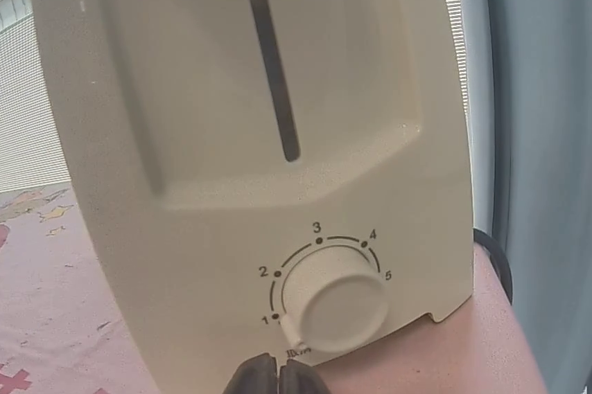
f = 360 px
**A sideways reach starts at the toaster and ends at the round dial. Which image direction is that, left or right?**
Right

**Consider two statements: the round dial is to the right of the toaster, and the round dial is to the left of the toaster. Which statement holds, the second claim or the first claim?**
The first claim

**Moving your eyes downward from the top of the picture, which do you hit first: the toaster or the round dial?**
The toaster

